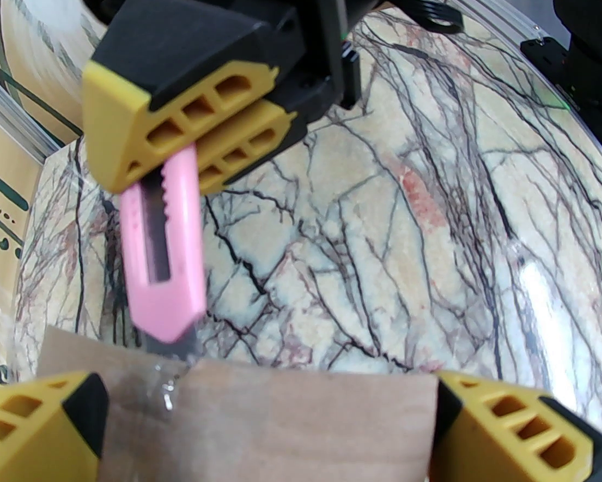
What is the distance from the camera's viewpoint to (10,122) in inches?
17.17

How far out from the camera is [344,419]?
7.6 centimetres

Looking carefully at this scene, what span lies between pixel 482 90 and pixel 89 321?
0.469m

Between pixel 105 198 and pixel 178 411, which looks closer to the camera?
pixel 178 411

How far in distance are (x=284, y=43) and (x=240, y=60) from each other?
0.049 feet

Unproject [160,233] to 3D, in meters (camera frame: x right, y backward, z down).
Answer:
(-0.042, -0.105, -0.002)

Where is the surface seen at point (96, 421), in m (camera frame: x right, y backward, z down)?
(-0.057, -0.082, 0.054)

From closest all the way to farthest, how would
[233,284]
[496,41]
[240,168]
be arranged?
[240,168], [233,284], [496,41]

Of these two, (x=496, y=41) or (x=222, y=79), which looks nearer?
(x=222, y=79)

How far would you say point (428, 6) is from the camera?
0.107 metres

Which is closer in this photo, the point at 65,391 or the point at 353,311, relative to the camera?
the point at 65,391

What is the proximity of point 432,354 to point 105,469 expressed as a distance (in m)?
0.212

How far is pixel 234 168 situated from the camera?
0.129m

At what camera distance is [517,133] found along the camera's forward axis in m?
0.285

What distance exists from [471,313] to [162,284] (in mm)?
215

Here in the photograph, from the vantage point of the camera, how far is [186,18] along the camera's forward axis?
0.082 meters

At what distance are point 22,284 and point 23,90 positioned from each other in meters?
0.324

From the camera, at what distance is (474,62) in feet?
1.111

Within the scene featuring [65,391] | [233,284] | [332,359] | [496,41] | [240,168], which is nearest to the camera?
[65,391]

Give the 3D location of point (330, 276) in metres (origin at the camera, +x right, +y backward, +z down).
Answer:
(0.022, -0.277, 0.027)

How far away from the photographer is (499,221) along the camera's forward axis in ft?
0.845

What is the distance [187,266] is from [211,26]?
0.216 ft

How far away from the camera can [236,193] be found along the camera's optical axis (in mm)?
338
